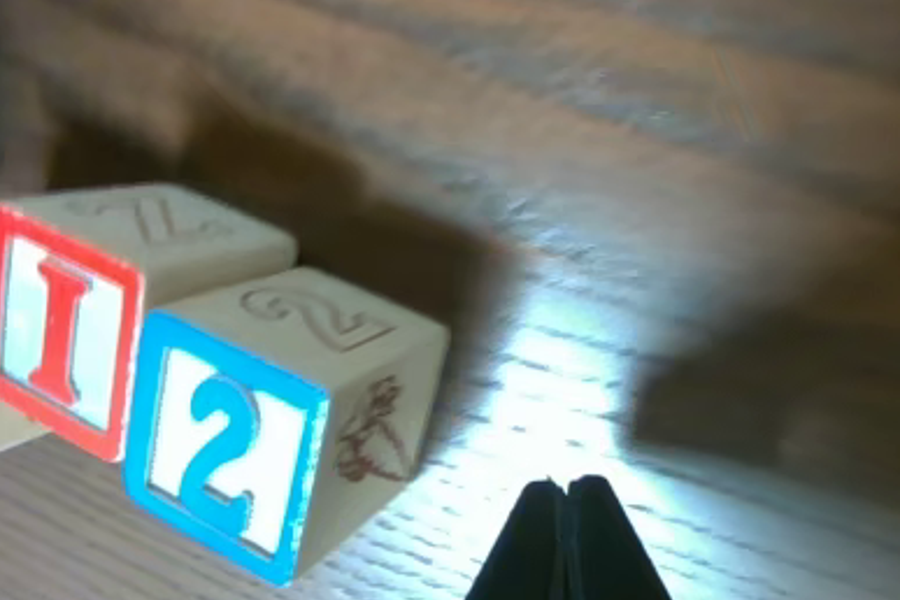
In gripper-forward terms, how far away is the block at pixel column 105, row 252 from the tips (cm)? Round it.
2 cm
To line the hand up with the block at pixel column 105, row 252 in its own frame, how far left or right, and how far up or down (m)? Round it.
left: 0.06 m; up: 0.03 m
